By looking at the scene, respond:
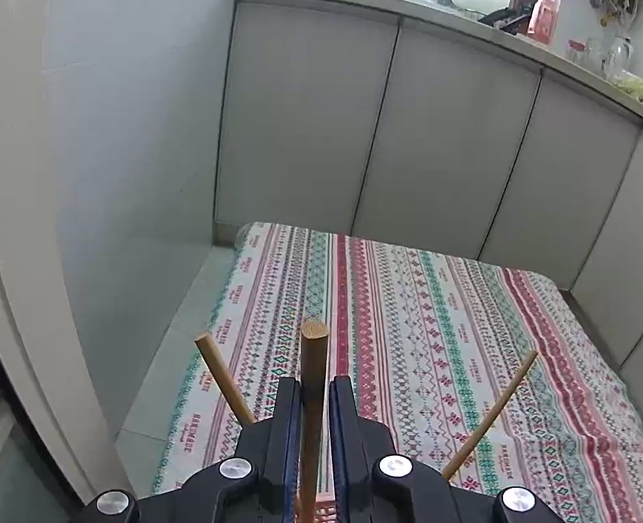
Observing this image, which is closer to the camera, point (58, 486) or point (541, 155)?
point (58, 486)

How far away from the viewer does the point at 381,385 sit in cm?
42.2

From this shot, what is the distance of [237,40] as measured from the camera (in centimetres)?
87.6

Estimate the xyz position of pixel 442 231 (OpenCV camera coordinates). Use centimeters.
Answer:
(35.3, -9.0, 112.8)

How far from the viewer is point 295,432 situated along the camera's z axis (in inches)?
3.65

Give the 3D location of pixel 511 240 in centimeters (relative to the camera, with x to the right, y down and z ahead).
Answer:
(58.4, -7.1, 113.1)

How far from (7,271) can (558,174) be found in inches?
48.50

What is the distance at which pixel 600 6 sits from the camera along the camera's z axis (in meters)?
1.120

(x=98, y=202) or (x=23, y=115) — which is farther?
(x=98, y=202)

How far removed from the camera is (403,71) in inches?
35.56

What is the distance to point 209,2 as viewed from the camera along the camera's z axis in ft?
2.178

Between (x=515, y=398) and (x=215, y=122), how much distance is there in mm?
886

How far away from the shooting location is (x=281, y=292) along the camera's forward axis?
1.728 ft

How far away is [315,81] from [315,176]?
258mm

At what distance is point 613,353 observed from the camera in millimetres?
937

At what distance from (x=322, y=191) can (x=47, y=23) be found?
2.820 ft

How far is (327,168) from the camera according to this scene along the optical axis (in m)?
1.048

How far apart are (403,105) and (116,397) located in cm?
91.2

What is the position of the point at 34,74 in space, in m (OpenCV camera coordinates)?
(-0.140, -0.096, 0.144)

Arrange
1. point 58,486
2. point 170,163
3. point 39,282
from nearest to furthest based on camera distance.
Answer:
point 39,282, point 58,486, point 170,163

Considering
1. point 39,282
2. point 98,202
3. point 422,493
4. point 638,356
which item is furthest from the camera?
point 638,356

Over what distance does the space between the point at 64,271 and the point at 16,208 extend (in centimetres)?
29.5
